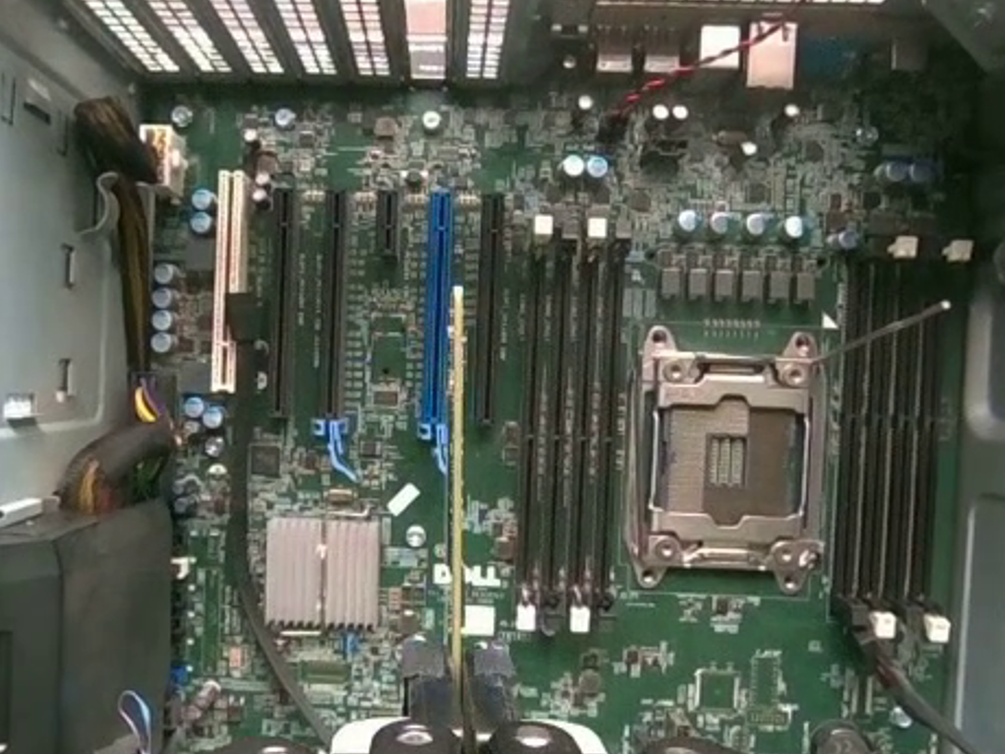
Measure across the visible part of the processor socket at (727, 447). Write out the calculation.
Physical span ≈ 8.3 cm
Opposite edges: (725, 569), (730, 358)
Span in pixels = sqrt((730 - 725)^2 + (569 - 358)^2) = 211 px
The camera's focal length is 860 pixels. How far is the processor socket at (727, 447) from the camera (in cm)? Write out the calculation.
Depth = focal length * physical span / span in pixels = 860 * 8.3 / 211 = 33.8 cm
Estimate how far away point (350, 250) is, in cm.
34.2
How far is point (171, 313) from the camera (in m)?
0.34
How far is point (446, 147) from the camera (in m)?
0.34
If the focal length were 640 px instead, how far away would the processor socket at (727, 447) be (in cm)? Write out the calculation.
Depth = focal length * physical span / span in pixels = 640 * 8.3 / 211 = 25.2 cm
